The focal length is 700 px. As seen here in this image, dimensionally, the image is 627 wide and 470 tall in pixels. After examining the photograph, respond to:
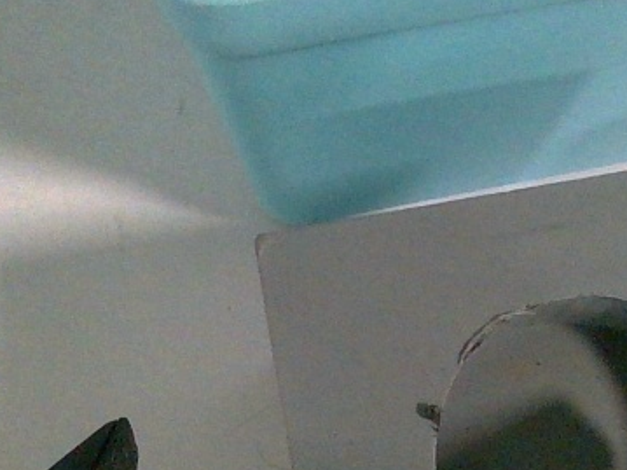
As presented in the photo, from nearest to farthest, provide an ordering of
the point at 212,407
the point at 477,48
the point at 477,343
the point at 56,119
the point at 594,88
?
1. the point at 477,343
2. the point at 477,48
3. the point at 594,88
4. the point at 212,407
5. the point at 56,119

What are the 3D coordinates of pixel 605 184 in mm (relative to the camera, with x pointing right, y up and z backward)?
(48, 8, -114)

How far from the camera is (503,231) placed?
0.11m

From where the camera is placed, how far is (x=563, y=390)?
0.370ft

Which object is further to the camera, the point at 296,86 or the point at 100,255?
the point at 100,255

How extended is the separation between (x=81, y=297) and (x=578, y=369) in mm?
133

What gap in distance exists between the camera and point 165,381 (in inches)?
7.18

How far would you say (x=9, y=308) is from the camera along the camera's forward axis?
0.626ft

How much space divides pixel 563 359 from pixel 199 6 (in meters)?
0.08

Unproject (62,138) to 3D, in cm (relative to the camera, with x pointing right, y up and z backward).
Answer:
(-7.4, 2.8, -21.1)

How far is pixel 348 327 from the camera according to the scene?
104 mm

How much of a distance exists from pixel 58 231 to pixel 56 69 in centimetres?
5.5

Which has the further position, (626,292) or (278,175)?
(278,175)

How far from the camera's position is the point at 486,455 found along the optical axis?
0.11 metres

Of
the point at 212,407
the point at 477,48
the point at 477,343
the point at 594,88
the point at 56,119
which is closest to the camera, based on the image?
the point at 477,343

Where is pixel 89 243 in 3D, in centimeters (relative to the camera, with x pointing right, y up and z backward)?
(-6.2, -0.3, -19.8)

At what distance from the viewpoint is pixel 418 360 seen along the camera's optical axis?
102mm

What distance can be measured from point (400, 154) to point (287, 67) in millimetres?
50

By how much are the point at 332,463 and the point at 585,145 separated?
11.9cm

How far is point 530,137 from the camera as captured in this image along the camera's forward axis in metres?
0.17

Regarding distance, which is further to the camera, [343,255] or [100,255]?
[100,255]

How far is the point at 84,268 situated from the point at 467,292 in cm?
12.4

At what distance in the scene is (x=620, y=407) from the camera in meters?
0.11
